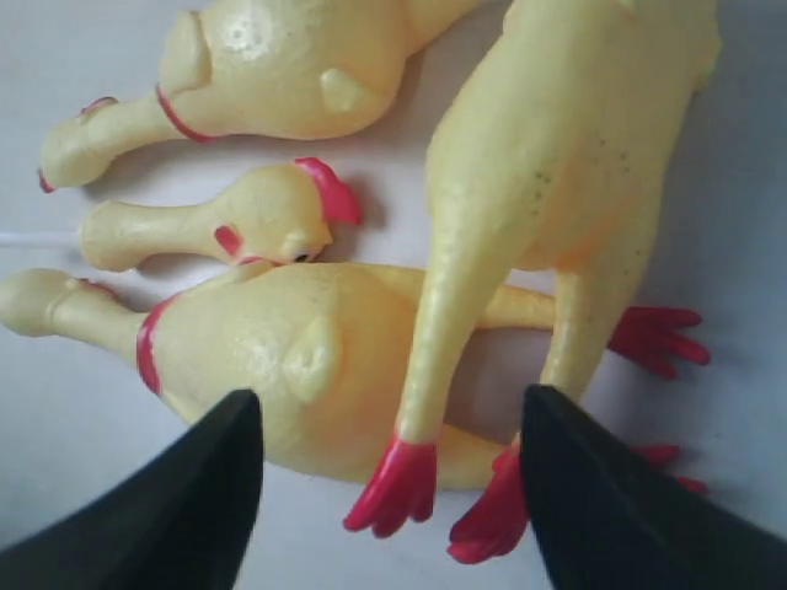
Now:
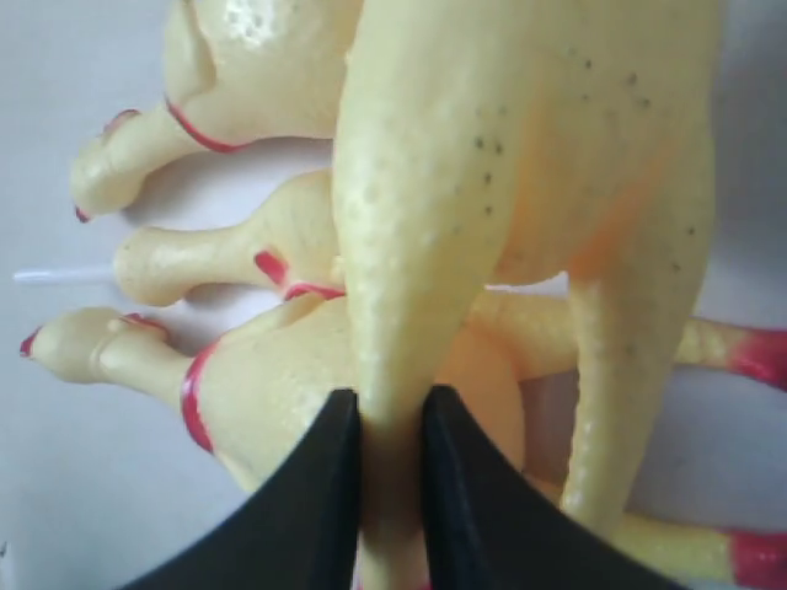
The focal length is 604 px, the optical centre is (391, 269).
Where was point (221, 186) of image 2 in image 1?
[186, 174]
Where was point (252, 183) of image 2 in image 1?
[216, 174]
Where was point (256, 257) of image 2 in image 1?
[216, 231]
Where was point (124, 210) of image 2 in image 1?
[86, 186]
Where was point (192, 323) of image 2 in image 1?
[141, 288]
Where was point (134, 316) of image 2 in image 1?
[84, 280]
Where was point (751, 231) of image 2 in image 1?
hidden
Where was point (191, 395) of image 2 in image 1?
[147, 339]
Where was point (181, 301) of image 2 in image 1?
[133, 269]
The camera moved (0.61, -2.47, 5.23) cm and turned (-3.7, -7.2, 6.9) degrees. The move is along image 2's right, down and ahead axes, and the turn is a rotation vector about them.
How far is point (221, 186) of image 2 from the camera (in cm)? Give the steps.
Match in image 1: (186, 174)
Lens distortion: small
Corrected for the turn = (186, 174) rotated by (3.7, 7.2, -6.9) degrees = (254, 158)
Parallax in x = 254 - 221 = 33 px
Pixels from centre = 254 - 391 = -137 px
Depth = (focal length * move right - pixels from centre * move ahead) / parallax = (604 * 0.61 - (-137) * 5.23) / 33 = (368.44 - (-716.51)) / 33 = 1084.95 / 33 = 32.9 cm
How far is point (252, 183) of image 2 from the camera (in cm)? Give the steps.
Match in image 1: (216, 174)
Lens distortion: small
Corrected for the turn = (216, 174) rotated by (3.7, 7.2, -6.9) degrees = (282, 154)
Parallax in x = 282 - 252 = 30 px
Pixels from centre = 282 - 391 = -109 px
Depth = (focal length * move right - pixels from centre * move ahead) / parallax = (604 * 0.61 - (-109) * 5.23) / 30 = (368.44 - (-570.07)) / 30 = 938.51 / 30 = 31.3 cm
